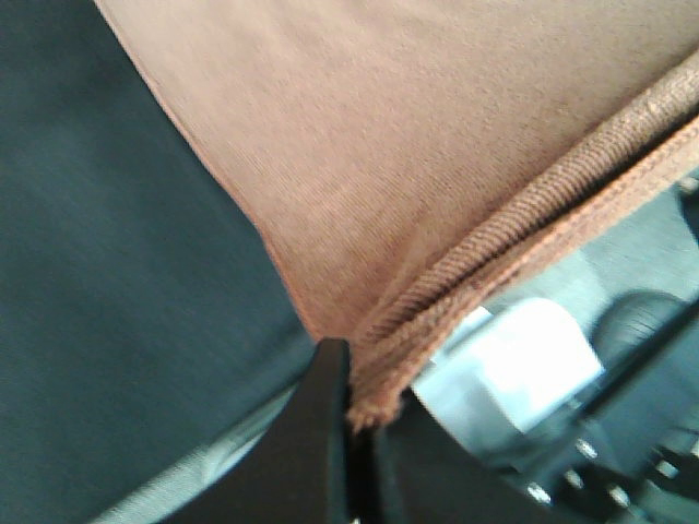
> Is distance camera to the surface at (233, 475) smaller than 1 inch?
(A) Yes (B) No
B
> Is distance camera to the surface at (426, 498) smaller than 1 inch?
(A) Yes (B) No
B
> Is distance camera to the surface at (59, 189) smaller than 5.7 inches?
(A) Yes (B) No
B
> Is distance camera to the surface at (60, 175) smaller than 8 inches?
(A) No (B) Yes
A
